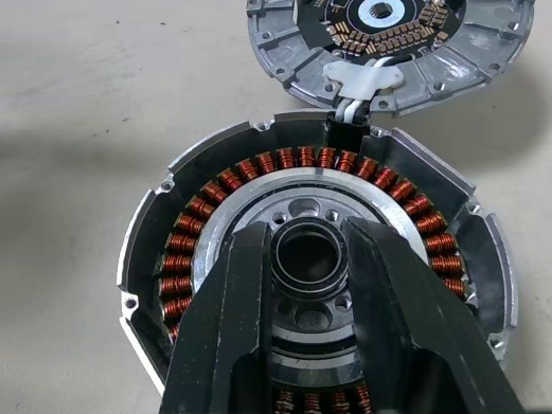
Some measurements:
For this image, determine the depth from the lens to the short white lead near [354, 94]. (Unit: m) Roughly 0.122 metres from the viewpoint.
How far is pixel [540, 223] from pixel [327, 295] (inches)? About 3.2 inches apart.
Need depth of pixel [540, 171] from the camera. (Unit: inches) The depth is 5.7 inches.
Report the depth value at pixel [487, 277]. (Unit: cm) Somewhere near 10.5 centimetres.
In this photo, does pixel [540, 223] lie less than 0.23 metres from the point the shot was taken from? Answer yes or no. Yes
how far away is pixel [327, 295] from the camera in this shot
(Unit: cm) Pixel [327, 295] sits about 10.3 centimetres away.
